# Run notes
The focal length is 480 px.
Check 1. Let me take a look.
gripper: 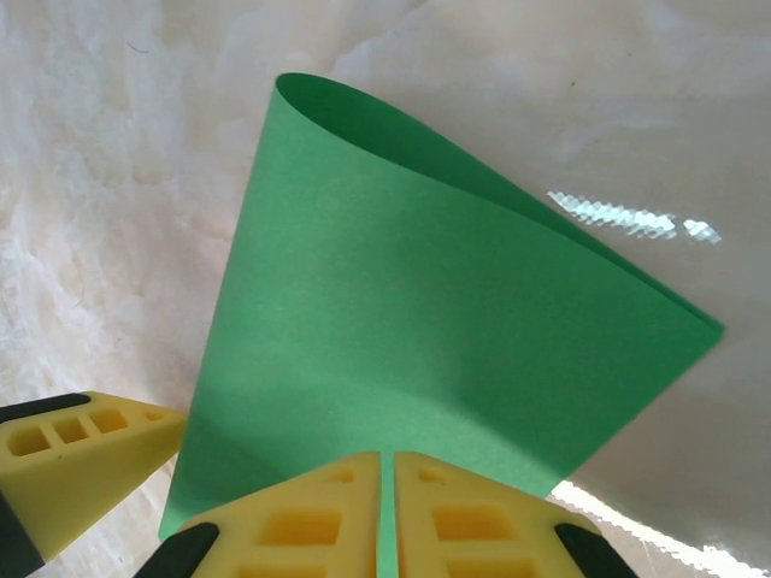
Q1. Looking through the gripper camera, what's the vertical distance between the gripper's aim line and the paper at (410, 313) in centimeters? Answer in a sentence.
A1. Move 4 cm up.

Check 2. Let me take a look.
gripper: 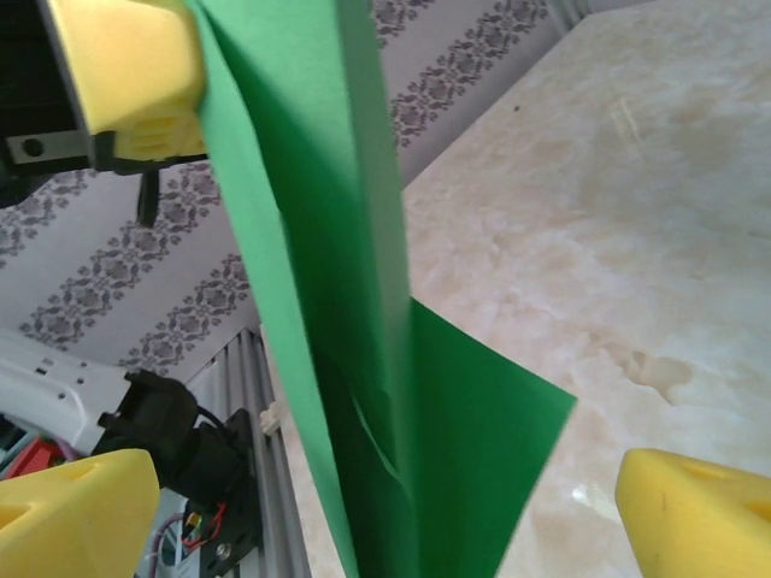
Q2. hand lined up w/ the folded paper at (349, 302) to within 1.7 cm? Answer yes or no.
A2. No

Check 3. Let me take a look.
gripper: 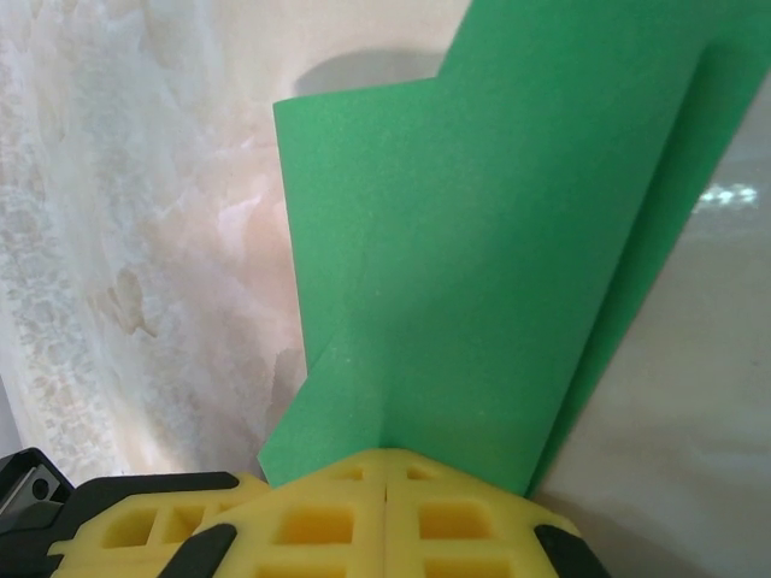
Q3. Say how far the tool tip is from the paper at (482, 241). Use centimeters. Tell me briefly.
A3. 5 cm from the fingertips.

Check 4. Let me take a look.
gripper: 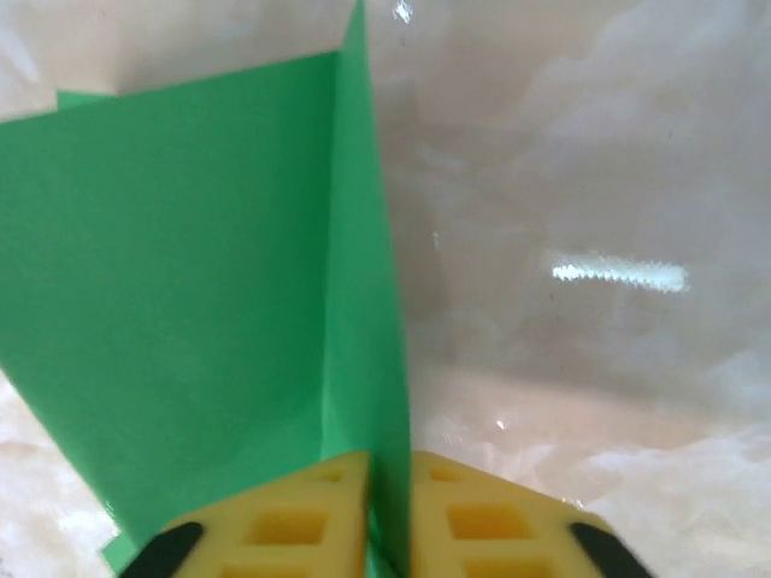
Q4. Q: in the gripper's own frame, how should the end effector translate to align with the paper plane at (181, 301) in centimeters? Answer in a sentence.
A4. Move the gripper 4 cm left and 3 cm up.

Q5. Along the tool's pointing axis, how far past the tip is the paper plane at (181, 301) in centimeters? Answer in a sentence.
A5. That'd be 2 cm.

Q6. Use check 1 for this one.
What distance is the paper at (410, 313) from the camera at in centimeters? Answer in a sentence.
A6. I'd say 8 cm.

